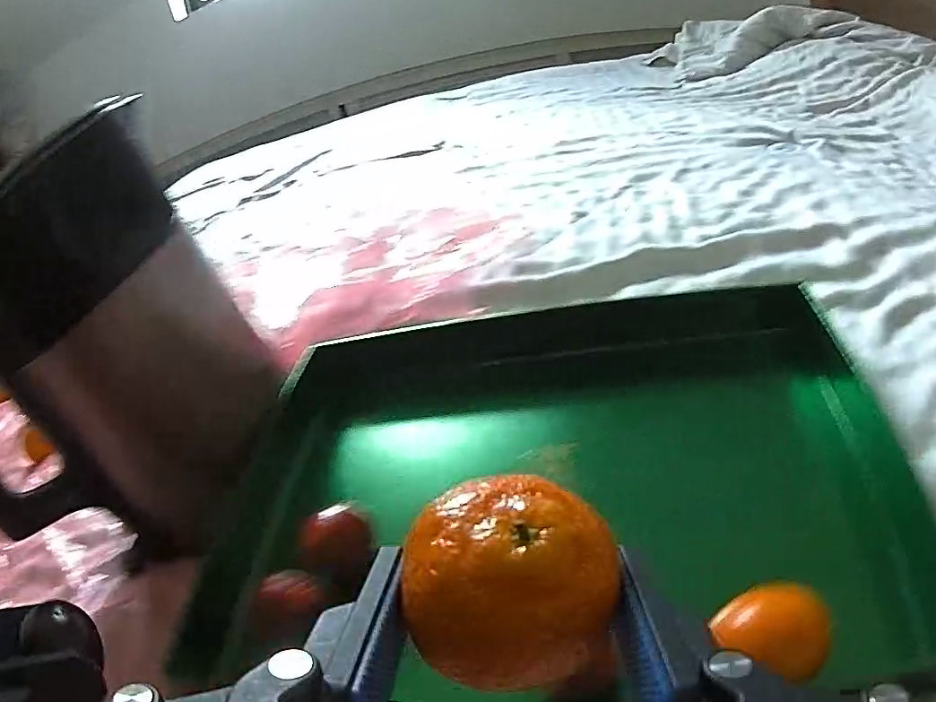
Query: From this photo, how wide is the large orange at pixel column 511, row 576 (mm)? Format: JSON
Result: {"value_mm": 42}
Query: which is nearer, the large orange at pixel column 511, row 576 or the smaller orange at pixel column 775, row 626
Format: JSON
Result: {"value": "large orange"}
